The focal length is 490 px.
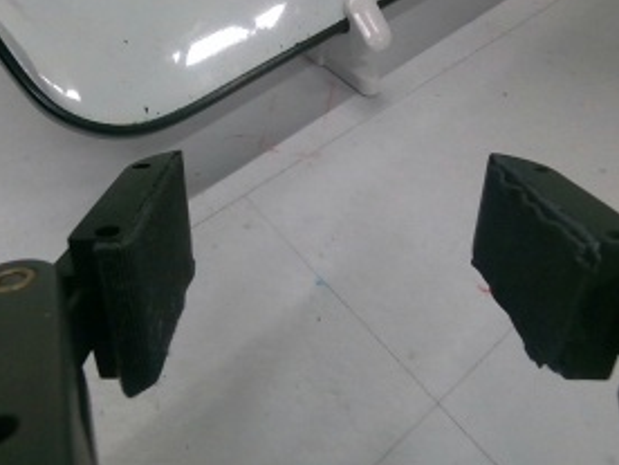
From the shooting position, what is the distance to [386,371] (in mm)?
142

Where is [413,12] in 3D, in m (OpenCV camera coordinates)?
(0.050, -0.106, 0.234)

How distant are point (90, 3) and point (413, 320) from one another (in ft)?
0.44

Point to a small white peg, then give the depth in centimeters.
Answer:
(366,25), 17.7 centimeters

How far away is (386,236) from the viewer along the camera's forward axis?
6.58 inches

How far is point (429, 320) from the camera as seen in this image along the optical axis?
15.2 cm

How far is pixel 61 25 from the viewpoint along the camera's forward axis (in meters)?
0.14

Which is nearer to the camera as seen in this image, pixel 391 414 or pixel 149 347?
pixel 149 347

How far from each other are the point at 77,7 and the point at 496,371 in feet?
0.53

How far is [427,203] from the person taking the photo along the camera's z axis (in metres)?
0.17

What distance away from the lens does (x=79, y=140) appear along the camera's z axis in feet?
0.61

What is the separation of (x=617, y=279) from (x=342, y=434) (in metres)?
0.09

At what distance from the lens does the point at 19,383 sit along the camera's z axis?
55 mm

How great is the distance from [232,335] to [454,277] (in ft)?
0.24

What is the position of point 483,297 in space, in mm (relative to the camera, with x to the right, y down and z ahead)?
(56, 21, 157)

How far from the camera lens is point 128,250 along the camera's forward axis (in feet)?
0.24

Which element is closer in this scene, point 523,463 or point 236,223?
point 523,463

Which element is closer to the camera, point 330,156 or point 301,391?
point 301,391
